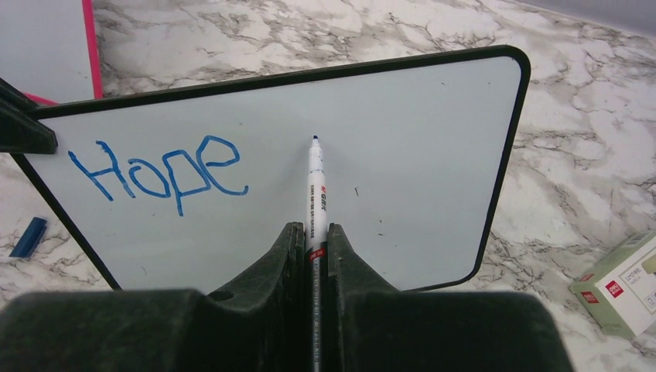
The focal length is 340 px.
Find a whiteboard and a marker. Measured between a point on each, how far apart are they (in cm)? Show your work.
Whiteboard: pixel (411, 118), depth ~ 20.6 cm
Marker: pixel (315, 217), depth ~ 14.5 cm
Gap in the image plane ~ 7.9 cm
Depth gap = 20.6 - 14.5 = 6.1 cm
Distance = sqrt(gap in the image plane**2 + depth gap**2) = sqrt(7.9**2 + 6.1**2) = 10.0 cm
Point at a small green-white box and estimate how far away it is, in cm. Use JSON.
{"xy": [613, 290], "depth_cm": 31.4}
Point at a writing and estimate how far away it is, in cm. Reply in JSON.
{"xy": [201, 166], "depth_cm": 20.4}
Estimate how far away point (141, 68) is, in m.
0.408
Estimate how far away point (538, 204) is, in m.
0.376
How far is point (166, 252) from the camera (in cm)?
23.9
